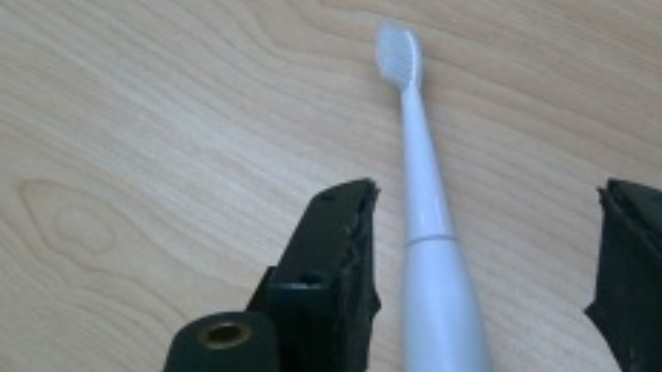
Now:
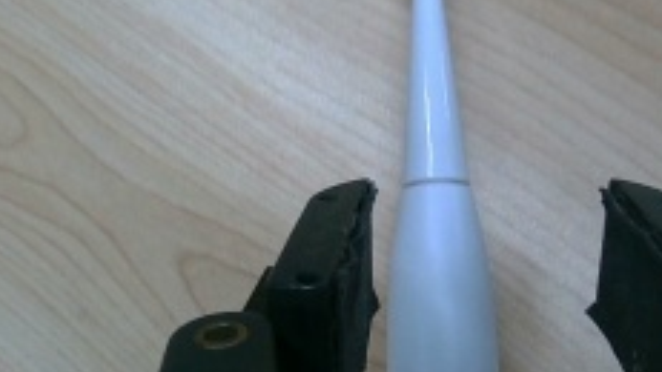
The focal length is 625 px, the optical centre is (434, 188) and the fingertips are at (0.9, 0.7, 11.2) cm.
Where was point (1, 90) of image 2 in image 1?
[95, 211]
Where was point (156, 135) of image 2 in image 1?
[214, 234]
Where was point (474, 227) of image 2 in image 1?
[464, 271]
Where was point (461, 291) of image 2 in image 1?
[455, 315]
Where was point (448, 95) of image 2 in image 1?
[434, 177]
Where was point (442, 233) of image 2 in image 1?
[438, 277]
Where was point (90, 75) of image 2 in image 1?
[163, 194]
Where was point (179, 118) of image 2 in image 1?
[231, 219]
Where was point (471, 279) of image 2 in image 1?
[464, 308]
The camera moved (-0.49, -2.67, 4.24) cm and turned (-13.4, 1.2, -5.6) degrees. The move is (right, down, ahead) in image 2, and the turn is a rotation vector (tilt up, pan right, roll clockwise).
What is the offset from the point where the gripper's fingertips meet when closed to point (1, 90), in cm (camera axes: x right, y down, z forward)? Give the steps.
Same point in image 1: (95, 211)
Lens distortion: small
Corrected for the turn = (95, 211) rotated by (13.4, -1.2, 5.6) degrees = (76, 27)
Disparity in x = 76 - 1 = 75 px
Pixels from centre = 76 - 434 = -358 px
Depth = (focal length · move right - pixels from centre · move ahead) / disparity = (625 · (-0.49) - (-358) · 4.24) / 75 = (-306.25 - (-1517.92)) / 75 = 1211.67 / 75 = 16.2 cm
Right of the camera ≈ -11.4 cm
Down from the camera ≈ -2.6 cm
Offset = (right, down, depth) - fingertips = (-11.4, -2.6, 16.2) - (0.9, 0.7, 11.2) = (-12.3, -3.3, 5.0) cm
Between the fingers? no
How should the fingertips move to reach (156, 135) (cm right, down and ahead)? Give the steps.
Same point in image 1: (214, 234)
Lens distortion: small
Corrected for the turn = (214, 234) rotated by (13.4, -1.2, 5.6) degrees = (200, 64)
Disparity in y = 64 - 135 = -71 px
Pixels from centre = 64 - 188 = -124 px
Depth = (focal length · move down - pixels from centre · move ahead) / disparity = (625 · (-2.67) - (-124) · 4.24) / (-71) = (-1668.75 - (-525.76)) / (-71) = -1142.99 / (-71) = 16.1 cm
Right of the camera = (x - centre x) · depth / focal length = (156 - 434) · 16.1 / 625 = -7.2 cm
Down from the camera = (y - centre y) · depth / focal length = (135 - 188) · 16.1 / 625 = -1.4 cm
Offset = (right, down, depth) - fingertips = (-7.2, -1.4, 16.1) - (0.9, 0.7, 11.2) = (-8.1, -2.1, 4.9) cm
Between the fingers? no
